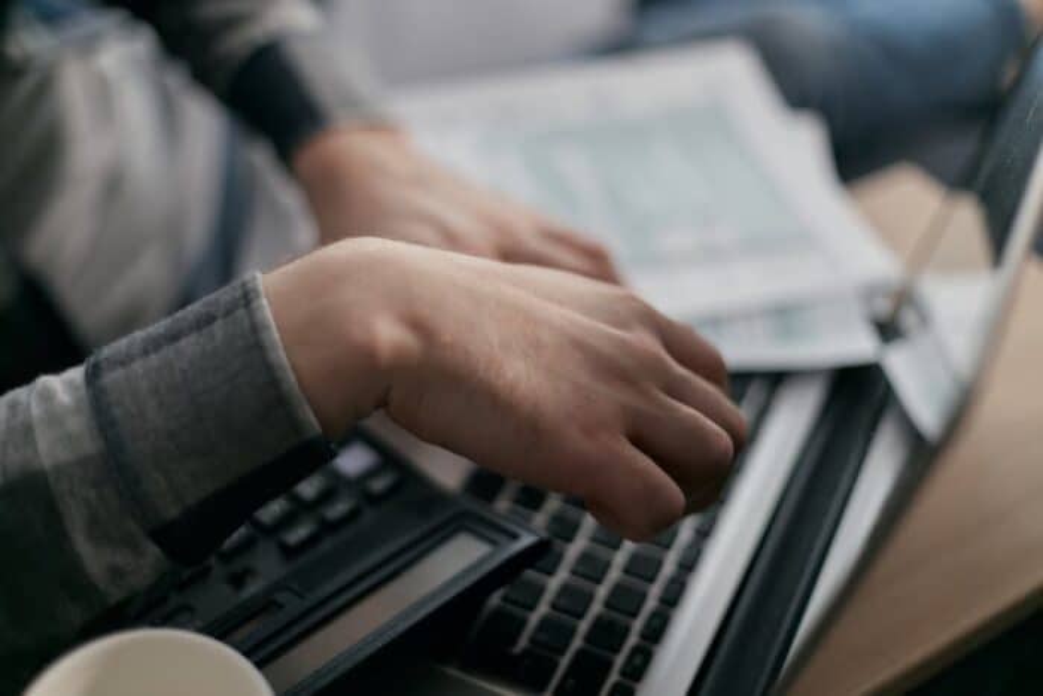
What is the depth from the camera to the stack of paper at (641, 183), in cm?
76.8
